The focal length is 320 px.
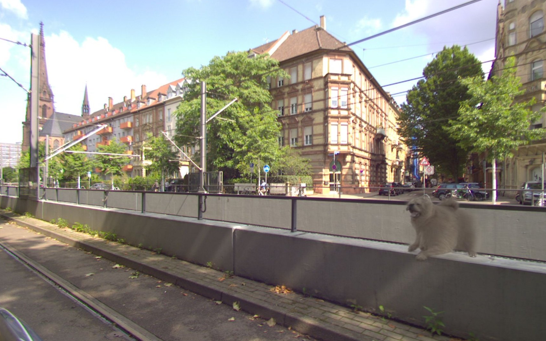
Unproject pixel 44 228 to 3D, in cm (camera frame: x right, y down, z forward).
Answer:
(-686, 170, 976)

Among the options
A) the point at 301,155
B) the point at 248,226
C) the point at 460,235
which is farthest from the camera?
the point at 301,155

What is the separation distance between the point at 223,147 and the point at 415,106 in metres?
25.2

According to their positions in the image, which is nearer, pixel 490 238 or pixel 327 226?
pixel 490 238

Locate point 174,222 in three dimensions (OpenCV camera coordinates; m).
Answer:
(-6.18, 3.18, 20.25)

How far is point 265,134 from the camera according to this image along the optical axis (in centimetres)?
2888

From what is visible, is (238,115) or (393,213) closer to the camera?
(393,213)

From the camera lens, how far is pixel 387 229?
1105 cm

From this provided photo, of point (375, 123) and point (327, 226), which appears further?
point (375, 123)

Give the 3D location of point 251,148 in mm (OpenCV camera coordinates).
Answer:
(-1837, -1896, 28410)

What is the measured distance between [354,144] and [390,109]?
979 inches

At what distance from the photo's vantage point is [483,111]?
16.9m

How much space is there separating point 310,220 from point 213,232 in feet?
21.8

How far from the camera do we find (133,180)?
202 feet

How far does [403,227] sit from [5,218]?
49.2 ft

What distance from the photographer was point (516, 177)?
2806cm

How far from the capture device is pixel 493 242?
897 cm

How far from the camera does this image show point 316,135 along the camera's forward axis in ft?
118

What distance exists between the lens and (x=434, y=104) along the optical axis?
39484mm

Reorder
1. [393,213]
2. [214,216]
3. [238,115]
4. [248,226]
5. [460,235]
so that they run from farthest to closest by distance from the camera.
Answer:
[238,115] → [214,216] → [248,226] → [393,213] → [460,235]

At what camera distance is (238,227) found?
641 inches

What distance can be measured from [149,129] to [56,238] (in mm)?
56891

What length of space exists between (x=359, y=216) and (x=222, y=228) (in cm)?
805
